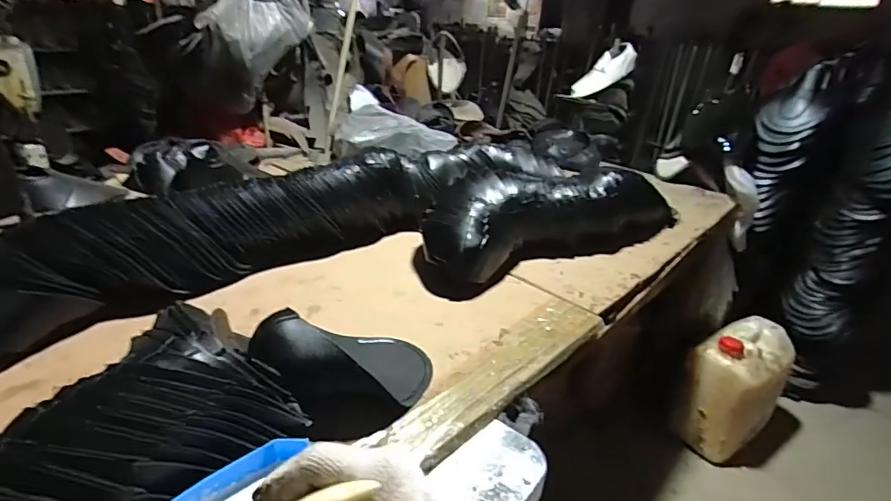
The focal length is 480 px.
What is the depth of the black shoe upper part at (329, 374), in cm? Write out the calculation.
Edge pixels: (247, 347), (422, 396)
Real size ~ 24.5 cm
Size in the image = sqrt((422 - 247)**2 + (396 - 347)**2) = 182 px
Depth = focal length * real size / size in the image = 480 * 24.5 / 182 = 64.6 cm
